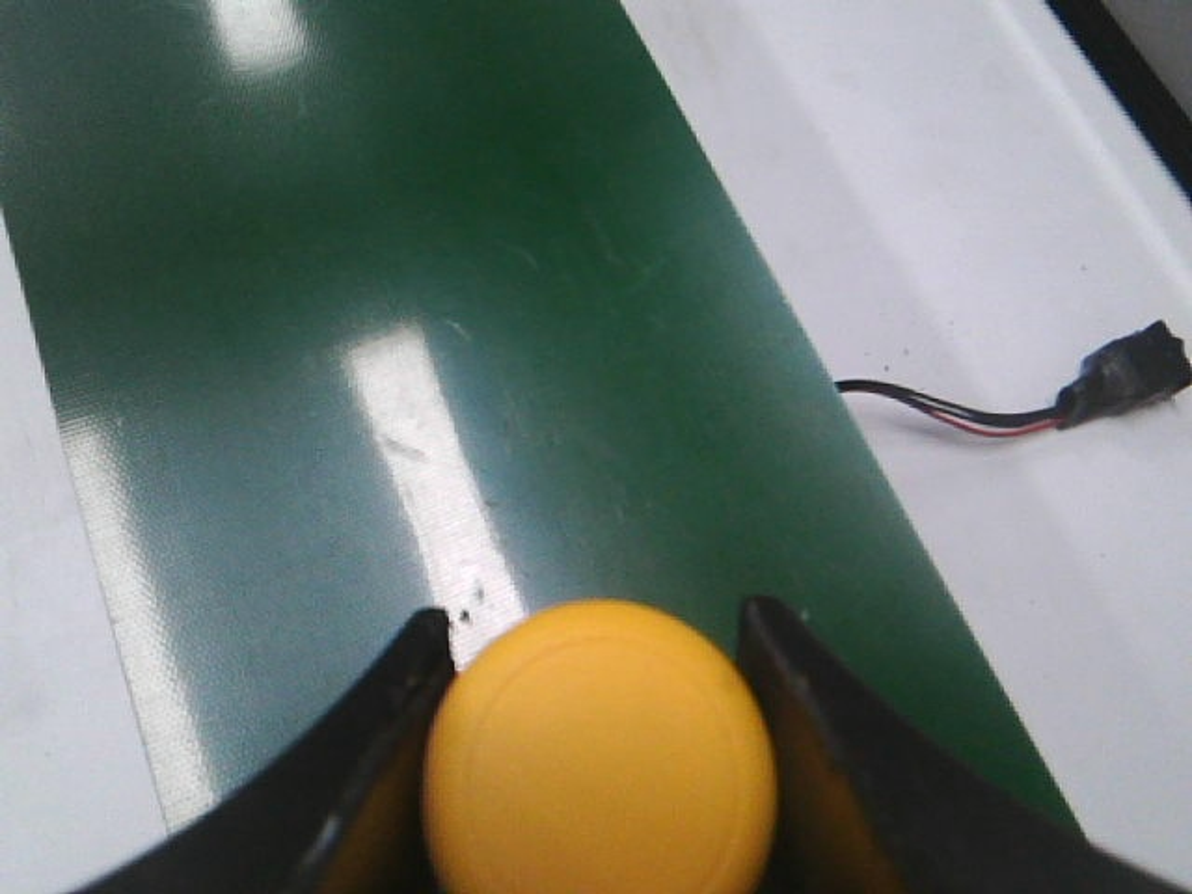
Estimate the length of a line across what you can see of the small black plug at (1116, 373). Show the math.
Physical span ≈ 2.0 cm
Edges: (1106, 344), (1130, 411)
Apparent span = √((1130 - 1106)² + (411 - 344)²) = 71 px
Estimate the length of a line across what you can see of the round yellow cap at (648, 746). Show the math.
Physical span ≈ 3.6 cm
Edges: (429, 746), (770, 746)
Apparent span = 770 - 429 = 341 px
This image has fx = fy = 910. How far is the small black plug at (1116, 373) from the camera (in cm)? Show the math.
Depth = focal length · physical span / apparent span = 910 · 2.0 / 71 = 25.6 cm
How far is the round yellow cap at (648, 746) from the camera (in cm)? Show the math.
Depth = focal length · physical span / apparent span = 910 · 3.6 / 341 = 9.6 cm
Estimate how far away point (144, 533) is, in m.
0.175
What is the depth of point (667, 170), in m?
0.210
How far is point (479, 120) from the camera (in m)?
0.212
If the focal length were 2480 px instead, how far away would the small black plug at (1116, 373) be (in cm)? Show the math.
Depth = focal length · physical span / apparent span = 2480 · 2.0 / 71 = 69.9 cm
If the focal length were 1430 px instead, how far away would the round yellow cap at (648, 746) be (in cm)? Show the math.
Depth = focal length · physical span / apparent span = 1430 · 3.6 / 341 = 15.1 cm
